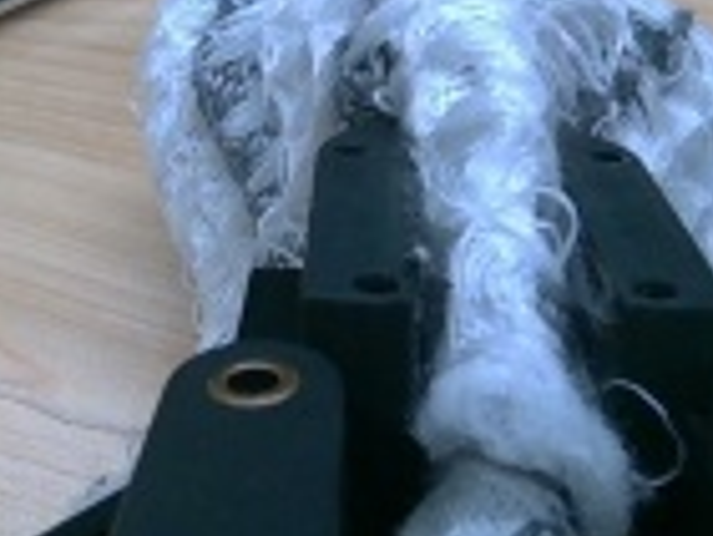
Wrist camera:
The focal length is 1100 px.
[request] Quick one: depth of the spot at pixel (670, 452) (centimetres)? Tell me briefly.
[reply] The z-distance from the camera to the spot at pixel (670, 452) is 8.0 centimetres.
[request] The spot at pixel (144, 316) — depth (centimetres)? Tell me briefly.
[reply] The distance from the camera to the spot at pixel (144, 316) is 19.0 centimetres.
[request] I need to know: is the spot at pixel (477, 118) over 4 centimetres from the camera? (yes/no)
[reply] yes
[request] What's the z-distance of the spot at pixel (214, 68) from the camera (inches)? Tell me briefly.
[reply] Measured from the camera, the spot at pixel (214, 68) is 5.7 inches away.
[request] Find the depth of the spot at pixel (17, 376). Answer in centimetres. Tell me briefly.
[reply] The spot at pixel (17, 376) appears at a camera distance of 18.0 centimetres.
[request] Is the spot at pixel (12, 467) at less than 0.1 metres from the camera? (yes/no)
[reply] no
